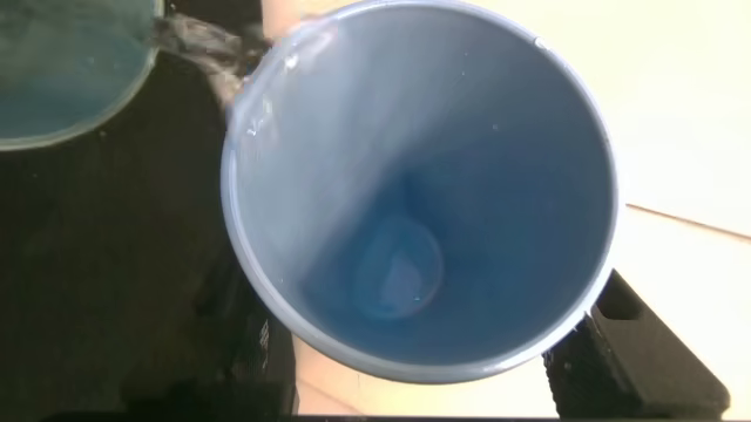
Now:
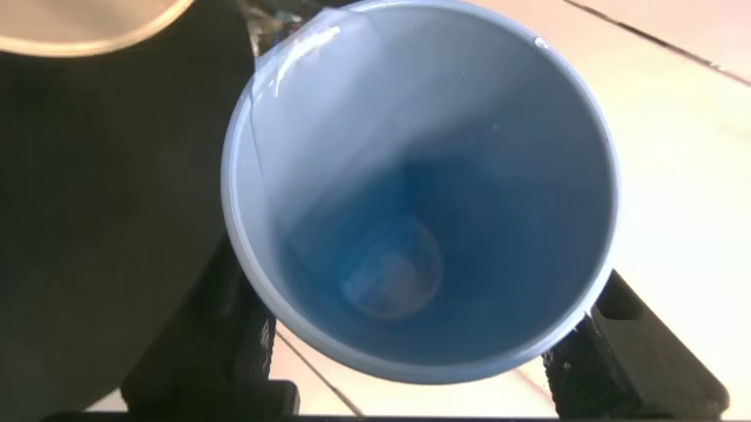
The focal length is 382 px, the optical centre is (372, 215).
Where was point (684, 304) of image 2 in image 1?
out of view
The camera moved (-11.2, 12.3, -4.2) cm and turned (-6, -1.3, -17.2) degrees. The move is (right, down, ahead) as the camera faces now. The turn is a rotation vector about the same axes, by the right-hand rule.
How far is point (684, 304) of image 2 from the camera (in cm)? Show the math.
In image 1: out of view, so can't triangulate
Depth by eye ≈ 32.6 cm
